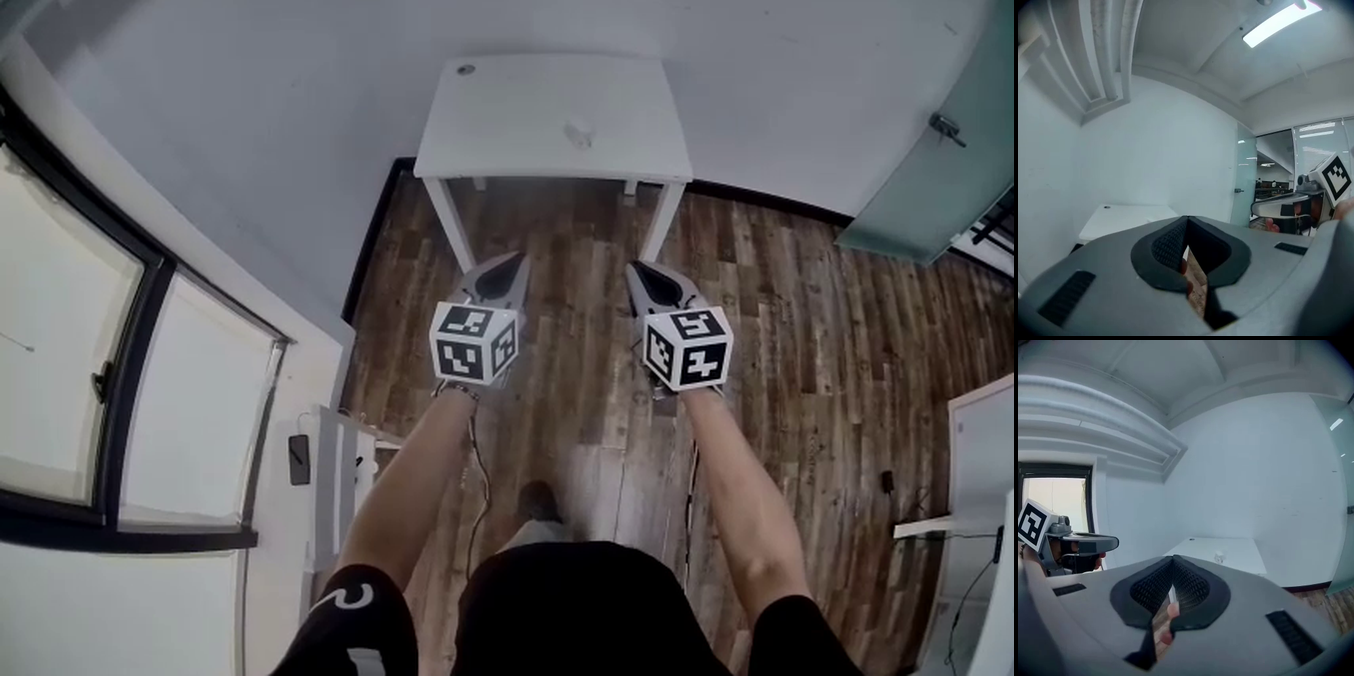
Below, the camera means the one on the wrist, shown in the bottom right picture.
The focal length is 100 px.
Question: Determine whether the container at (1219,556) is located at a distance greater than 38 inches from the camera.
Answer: No.

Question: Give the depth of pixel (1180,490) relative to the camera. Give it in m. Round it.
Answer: 1.40 metres.

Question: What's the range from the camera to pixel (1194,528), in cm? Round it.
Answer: 133 centimetres.

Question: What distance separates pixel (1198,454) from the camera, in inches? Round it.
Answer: 48 inches.

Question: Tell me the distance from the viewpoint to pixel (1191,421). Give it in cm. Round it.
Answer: 121 centimetres.

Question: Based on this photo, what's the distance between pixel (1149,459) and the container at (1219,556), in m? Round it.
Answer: 1.49 metres.

